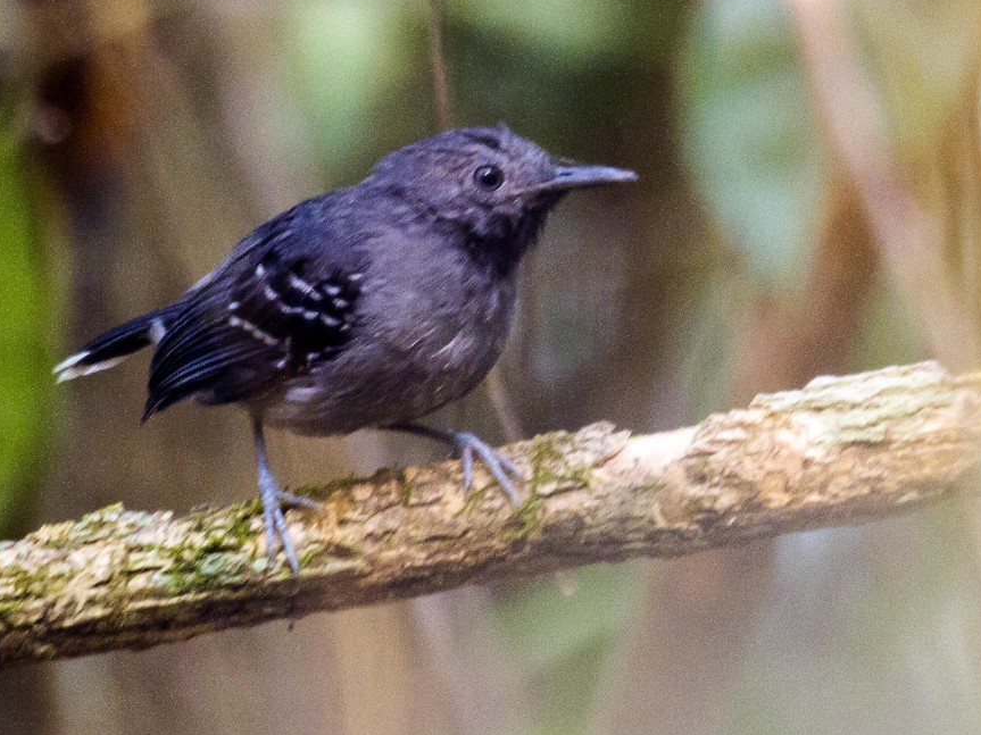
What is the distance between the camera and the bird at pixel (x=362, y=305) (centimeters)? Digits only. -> 26.8
